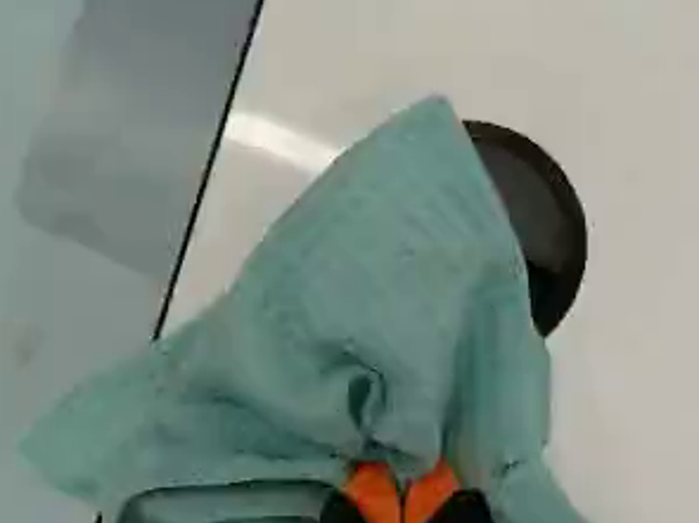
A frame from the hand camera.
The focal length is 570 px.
The straight-line distance between the surface at (655,349) and the surface at (62,22) is 116 centimeters.
The straight-line distance between the surface at (81,325) and the surface at (67,294) is 6 centimeters.
The straight-line distance between the surface at (5,294) and the surface at (358,15) is 103 centimeters.
The surface at (67,294) appears at a camera distance of 104 centimeters.
Seen from the camera, of the surface at (664,147) and the surface at (62,22) the further one is the surface at (62,22).
Measured from the camera, the surface at (81,325) is 103 centimeters away.
